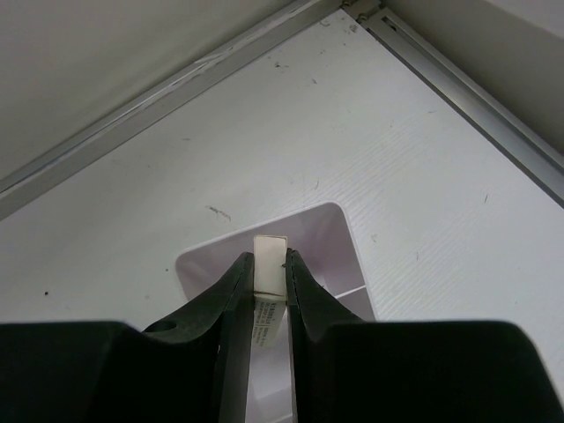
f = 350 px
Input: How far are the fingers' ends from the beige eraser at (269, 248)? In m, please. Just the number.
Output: 0.013
